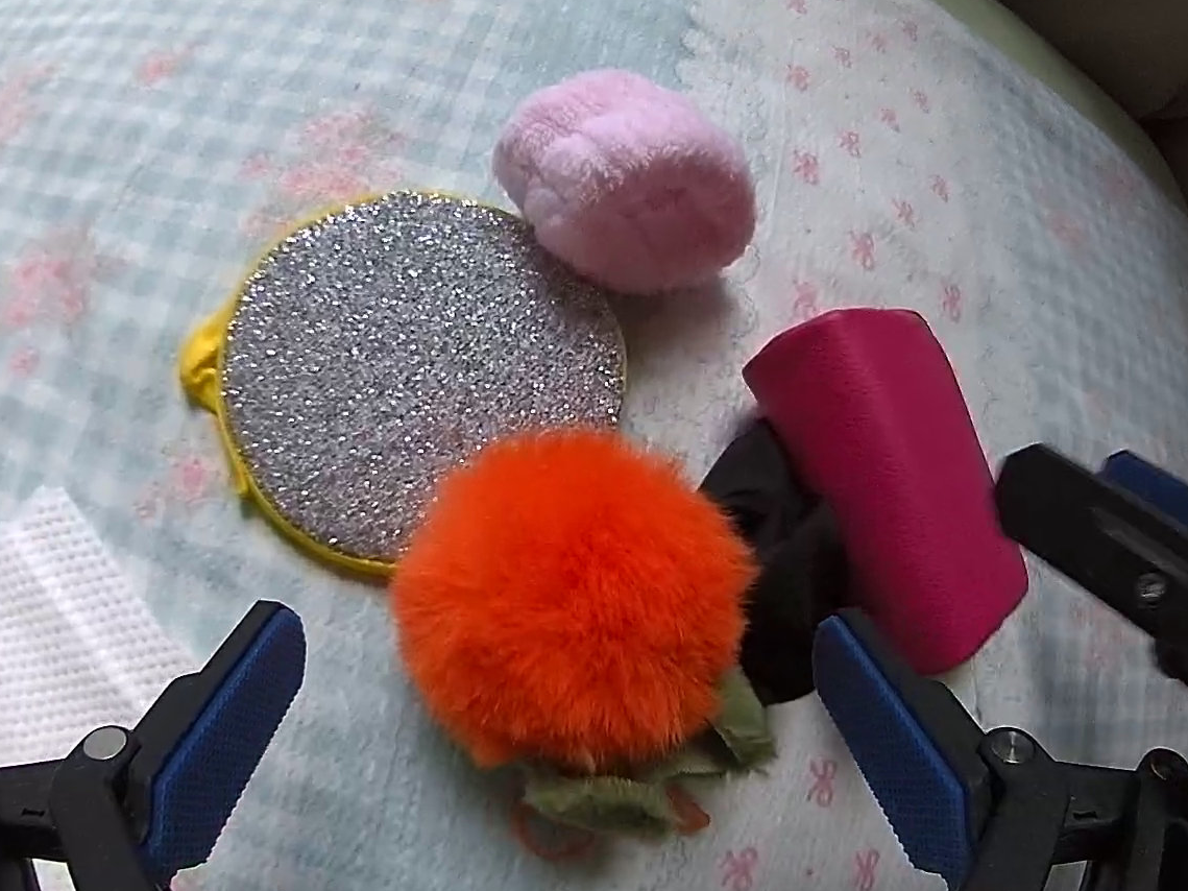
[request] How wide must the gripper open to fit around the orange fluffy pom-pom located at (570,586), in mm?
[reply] Roughly 68 millimetres.
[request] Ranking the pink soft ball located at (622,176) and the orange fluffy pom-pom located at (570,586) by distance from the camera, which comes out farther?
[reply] The pink soft ball lies farther out.
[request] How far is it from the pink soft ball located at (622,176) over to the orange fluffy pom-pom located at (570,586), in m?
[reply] That's roughly 0.094 metres.
